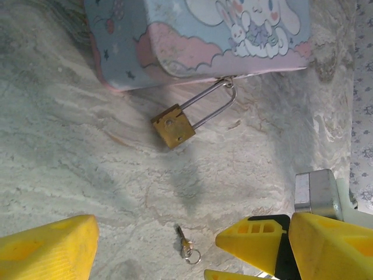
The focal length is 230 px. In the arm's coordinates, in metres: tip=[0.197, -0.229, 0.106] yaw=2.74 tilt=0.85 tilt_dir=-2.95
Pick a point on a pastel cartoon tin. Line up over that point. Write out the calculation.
Pastel cartoon tin: at (198, 35)
Where the gripper would land: (103, 188)
Error right in the picture ≈ 0.019 m
Error up in the picture ≈ 0.088 m
Picture right, in the arm's axes = (cos(yaw), sin(yaw)) = (cos(2.74), sin(2.74)) = (-0.920, 0.391)
Picture up, in the arm's axes = (-sin(yaw), cos(yaw)) = (-0.391, -0.920)
Move = error right * picture right + error up * picture up = 0.019 * (-0.920, 0.391) + 0.088 * (-0.391, -0.920) = (-0.052, -0.074) m
New position = tip + move = (0.197, -0.229) + (-0.052, -0.074) = (0.145, -0.303) m
Distance to move = sqrt((-0.052)^2 + (-0.074)^2) = 0.090 m
Lined up to begin with (within 0.02 m)? 0.090 >= 0.02, so no
